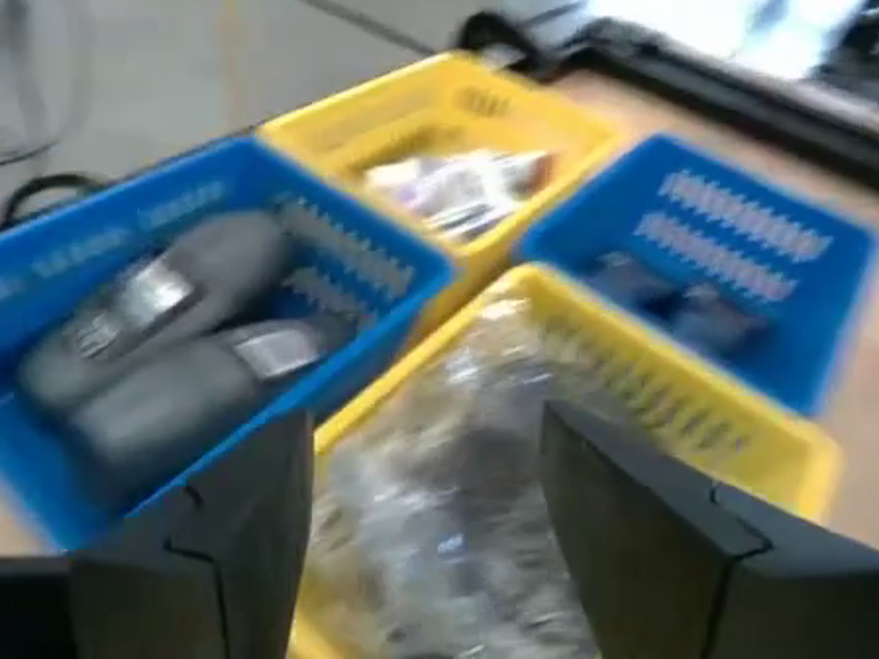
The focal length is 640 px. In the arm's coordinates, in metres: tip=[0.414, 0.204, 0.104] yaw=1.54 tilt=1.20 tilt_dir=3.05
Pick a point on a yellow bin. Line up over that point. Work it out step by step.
Yellow bin: at (719, 426)
Going straight down, the gripper lands at: (357, 616)
Gap right in the image ≈ 0.111 m
Gap up in the image ≈ 0.055 m
Image right, in the arm's axes = (cos(yaw), sin(yaw)) = (cos(1.54), sin(1.54)) = (0.031, 1.000)
Image up, in the arm's axes = (-sin(yaw), cos(yaw)) = (-1.000, 0.031)
Move = gap right × image right + gap up × image up = 0.111 × (0.031, 1.000) + 0.055 × (-1.000, 0.031) = (-0.052, 0.113) m
Target = tip + move = (0.414, 0.204) + (-0.052, 0.113) = (0.362, 0.317) m
Length of the move = √((-0.052)² + 0.113²) = 0.124 m
Already lined up (within 0.02 m)? 0.124 ≥ 0.02, so no
